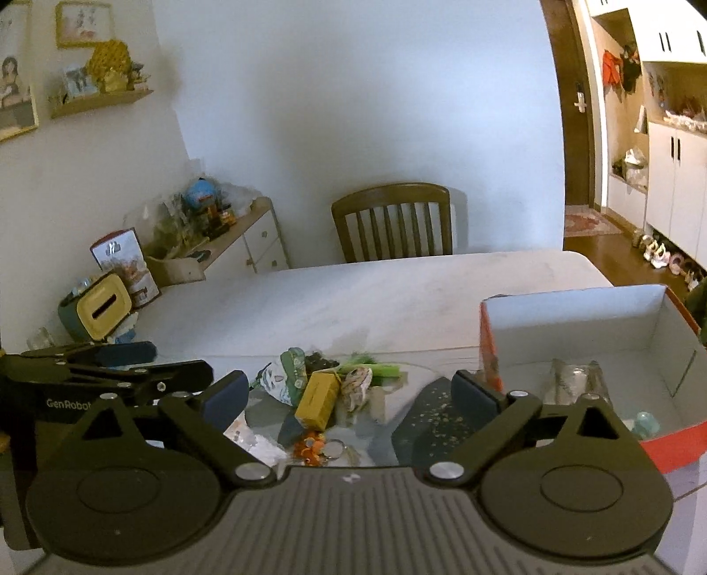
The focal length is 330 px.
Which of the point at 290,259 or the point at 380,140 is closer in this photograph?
the point at 380,140

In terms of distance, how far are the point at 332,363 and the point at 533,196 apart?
1.16 meters

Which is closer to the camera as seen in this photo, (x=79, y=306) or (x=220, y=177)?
(x=79, y=306)

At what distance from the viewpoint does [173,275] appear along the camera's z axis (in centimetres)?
88.2

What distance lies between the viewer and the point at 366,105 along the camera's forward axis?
107.8 centimetres

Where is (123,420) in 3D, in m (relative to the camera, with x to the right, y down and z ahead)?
(-0.056, 0.031, 0.063)

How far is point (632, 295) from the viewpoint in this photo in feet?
0.99

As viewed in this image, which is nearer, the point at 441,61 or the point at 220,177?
the point at 441,61

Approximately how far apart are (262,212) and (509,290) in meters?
1.04

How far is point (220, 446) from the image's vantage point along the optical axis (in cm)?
6.2

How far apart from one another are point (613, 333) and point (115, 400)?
0.48 m

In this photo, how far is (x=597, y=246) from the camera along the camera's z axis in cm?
185.6

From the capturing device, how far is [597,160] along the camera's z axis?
2.08m

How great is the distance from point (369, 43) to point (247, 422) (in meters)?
1.23

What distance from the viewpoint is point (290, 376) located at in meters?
0.42

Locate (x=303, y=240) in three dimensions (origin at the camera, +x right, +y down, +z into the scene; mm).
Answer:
(-207, -238, 1416)

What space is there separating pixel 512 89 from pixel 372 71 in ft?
1.73

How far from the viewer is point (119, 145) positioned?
34.39 inches

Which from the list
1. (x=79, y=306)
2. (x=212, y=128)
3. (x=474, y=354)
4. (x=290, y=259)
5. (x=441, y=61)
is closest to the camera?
(x=474, y=354)

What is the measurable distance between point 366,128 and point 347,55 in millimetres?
300

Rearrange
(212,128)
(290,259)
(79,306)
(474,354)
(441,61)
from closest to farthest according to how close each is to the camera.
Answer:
(474,354) < (79,306) < (441,61) < (212,128) < (290,259)

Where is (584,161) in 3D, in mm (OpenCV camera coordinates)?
(2017, -1156, 2156)

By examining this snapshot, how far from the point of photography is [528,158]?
1.08 m
